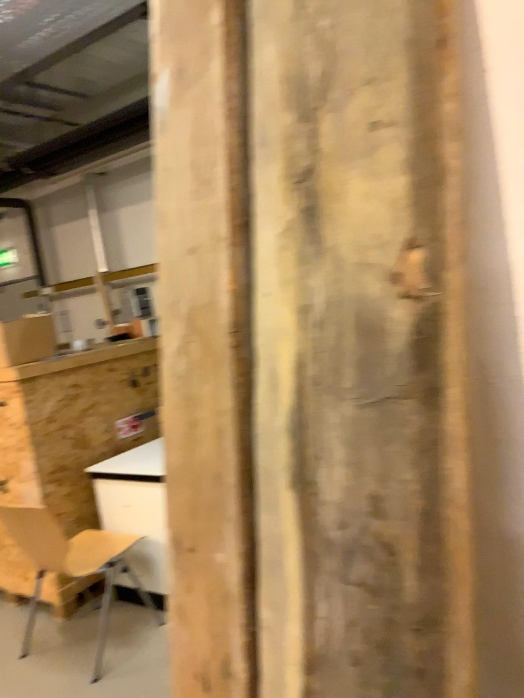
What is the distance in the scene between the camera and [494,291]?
61 cm

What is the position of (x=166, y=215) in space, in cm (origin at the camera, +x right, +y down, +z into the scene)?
(-15, -20, 94)

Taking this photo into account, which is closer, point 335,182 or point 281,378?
point 335,182

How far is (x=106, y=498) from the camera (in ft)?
10.3

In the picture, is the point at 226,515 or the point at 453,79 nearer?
the point at 453,79

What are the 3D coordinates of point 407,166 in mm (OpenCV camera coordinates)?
(157, -189, 630)

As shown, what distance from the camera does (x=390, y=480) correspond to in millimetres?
615

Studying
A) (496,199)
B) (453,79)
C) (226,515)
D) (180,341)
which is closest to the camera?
(496,199)

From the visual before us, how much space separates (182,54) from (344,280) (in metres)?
0.50

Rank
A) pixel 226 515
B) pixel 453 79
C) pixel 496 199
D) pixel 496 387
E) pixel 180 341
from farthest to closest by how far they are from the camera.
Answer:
pixel 180 341 > pixel 226 515 > pixel 453 79 > pixel 496 387 > pixel 496 199

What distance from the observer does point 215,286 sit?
841 millimetres

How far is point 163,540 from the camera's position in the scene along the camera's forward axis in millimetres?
990

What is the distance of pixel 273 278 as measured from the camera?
72cm

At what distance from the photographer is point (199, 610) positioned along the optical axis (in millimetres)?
886

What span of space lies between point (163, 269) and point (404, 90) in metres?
0.47

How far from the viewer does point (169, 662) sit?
988 mm

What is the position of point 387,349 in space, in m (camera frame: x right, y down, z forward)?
(0.13, 0.01, 0.62)

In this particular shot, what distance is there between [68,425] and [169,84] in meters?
2.73

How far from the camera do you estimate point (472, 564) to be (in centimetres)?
85

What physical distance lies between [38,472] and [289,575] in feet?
9.05

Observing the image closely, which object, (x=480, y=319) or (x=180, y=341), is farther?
(x=180, y=341)

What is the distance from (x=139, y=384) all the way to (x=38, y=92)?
2208 millimetres

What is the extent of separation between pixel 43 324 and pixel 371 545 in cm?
309
